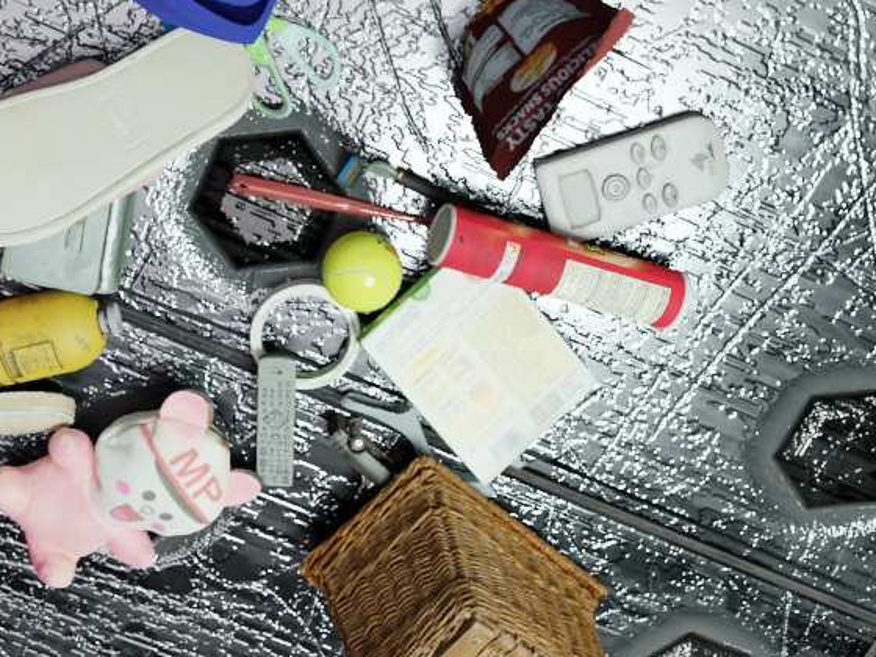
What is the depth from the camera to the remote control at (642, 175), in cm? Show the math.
Opposite edges: (542, 206), (725, 148)
Physical span parallel to the image plane ~ 15.5 cm
Span in the image = sqrt((725 - 542)**2 + (206 - 148)**2) = 192 px
Focal length ~ 1440 px
Distance = focal length * physical span / span in the image = 1440 * 15.5 / 192 = 116.2 cm
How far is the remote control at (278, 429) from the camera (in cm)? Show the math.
Opposite edges: (276, 355), (275, 488)
Physical span parallel to the image plane ~ 11.4 cm
Span in the image = sqrt((276 - 275)**2 + (488 - 355)**2) = 133 px
Distance = focal length * physical span / span in the image = 1440 * 11.4 / 133 = 123.4 cm
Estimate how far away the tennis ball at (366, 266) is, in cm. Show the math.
Opposite edges: (362, 229), (362, 314)
Physical span parallel to the image plane ~ 6.9 cm
Span in the image = 314 - 229 = 85 px
Distance = focal length * physical span / span in the image = 1440 * 6.9 / 85 = 116.9 cm
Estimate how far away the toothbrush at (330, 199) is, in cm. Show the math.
Opposite edges: (231, 182), (429, 221)
Physical span parallel to the image plane ~ 16.5 cm
Span in the image = sqrt((429 - 231)**2 + (221 - 182)**2) = 202 px
Distance = focal length * physical span / span in the image = 1440 * 16.5 / 202 = 117.6 cm
